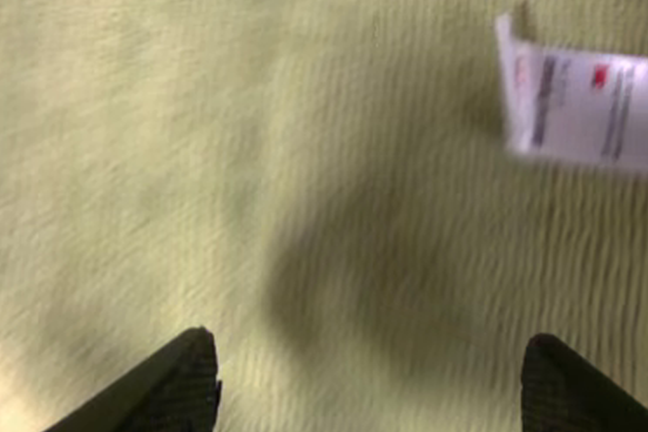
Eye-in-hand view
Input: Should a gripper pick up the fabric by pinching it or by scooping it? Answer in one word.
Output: Pinching
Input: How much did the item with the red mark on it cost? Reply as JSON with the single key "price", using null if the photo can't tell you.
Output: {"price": null}
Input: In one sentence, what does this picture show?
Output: A blurry close-up of ribbed yellowish-green fabric, with a white printed tag at the upper right and two dark gripper fingertips at the bottom corners.
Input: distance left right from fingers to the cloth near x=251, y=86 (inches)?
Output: left by 1.0
